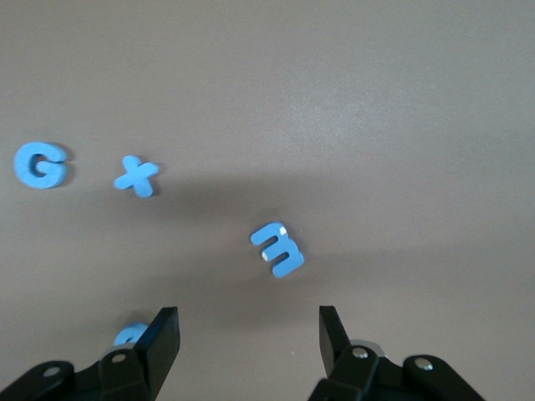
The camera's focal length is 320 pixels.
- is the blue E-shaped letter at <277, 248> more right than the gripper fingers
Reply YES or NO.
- YES
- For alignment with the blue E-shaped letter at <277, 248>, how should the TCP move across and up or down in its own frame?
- right by 1.7 cm, up by 2.0 cm
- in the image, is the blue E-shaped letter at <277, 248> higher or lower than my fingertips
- higher
